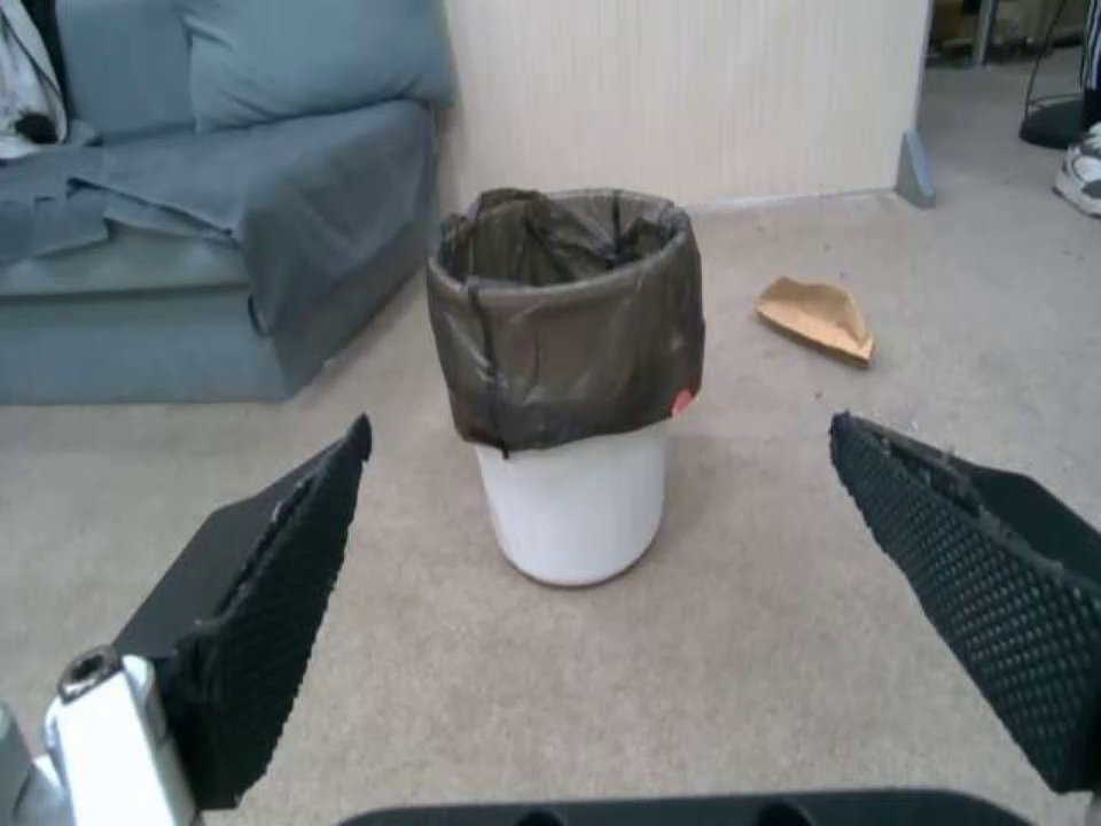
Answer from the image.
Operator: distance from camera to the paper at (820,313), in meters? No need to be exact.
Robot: About 0.92 meters
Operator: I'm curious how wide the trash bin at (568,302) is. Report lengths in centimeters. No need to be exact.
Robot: About 25 centimeters
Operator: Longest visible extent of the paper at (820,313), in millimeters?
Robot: About 191 millimeters
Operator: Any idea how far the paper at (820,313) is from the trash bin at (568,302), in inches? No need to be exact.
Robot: About 25 inches
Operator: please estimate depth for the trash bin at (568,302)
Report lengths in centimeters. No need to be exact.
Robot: About 47 centimeters
